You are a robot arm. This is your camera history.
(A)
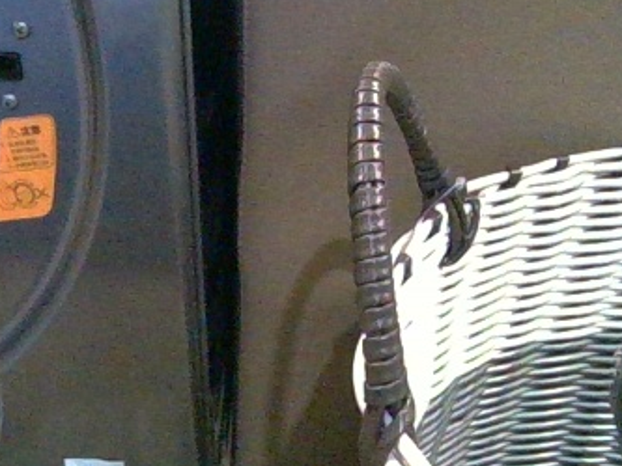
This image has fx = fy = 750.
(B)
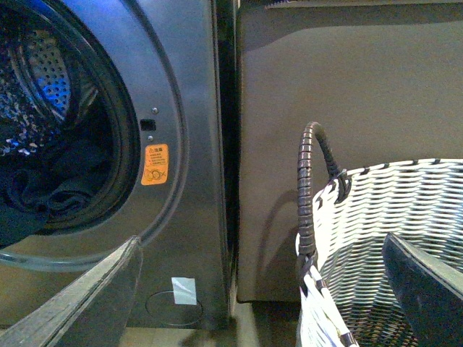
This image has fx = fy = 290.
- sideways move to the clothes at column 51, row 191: left: 0.288 m
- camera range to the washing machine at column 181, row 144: 0.371 m
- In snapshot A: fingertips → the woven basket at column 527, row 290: 0.316 m
